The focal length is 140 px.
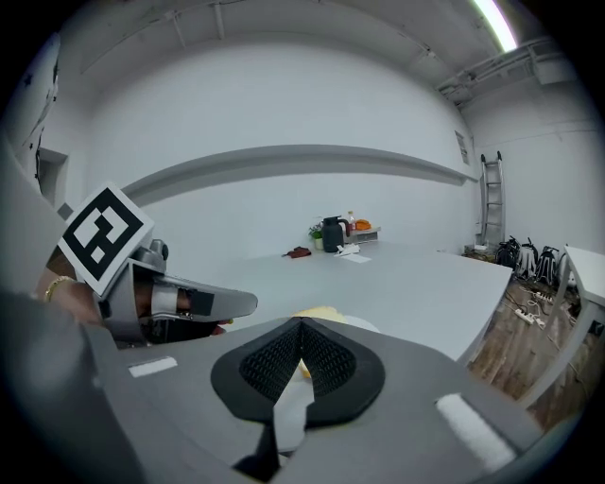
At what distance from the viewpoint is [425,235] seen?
1347 mm

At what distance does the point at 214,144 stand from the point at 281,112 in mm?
503

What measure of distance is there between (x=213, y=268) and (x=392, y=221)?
1585mm

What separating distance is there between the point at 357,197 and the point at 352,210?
0.13 m

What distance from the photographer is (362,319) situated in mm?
274

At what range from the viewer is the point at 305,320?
0.10m

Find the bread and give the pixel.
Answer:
(321, 313)

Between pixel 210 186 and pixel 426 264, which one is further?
pixel 210 186

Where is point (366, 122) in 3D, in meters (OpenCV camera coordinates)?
(0.520, -0.988, 0.911)

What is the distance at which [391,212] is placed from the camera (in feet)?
3.96

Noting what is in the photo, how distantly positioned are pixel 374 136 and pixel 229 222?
132.5cm

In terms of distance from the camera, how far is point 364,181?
1117 mm

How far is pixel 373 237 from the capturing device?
1028 mm

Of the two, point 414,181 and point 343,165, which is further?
point 414,181

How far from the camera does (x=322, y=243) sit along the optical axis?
92.7 cm

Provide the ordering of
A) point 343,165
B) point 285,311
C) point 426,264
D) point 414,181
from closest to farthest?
point 285,311
point 426,264
point 343,165
point 414,181

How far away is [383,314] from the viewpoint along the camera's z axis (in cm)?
27.1

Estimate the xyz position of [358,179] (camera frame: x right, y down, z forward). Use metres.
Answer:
(0.471, -0.537, 1.104)
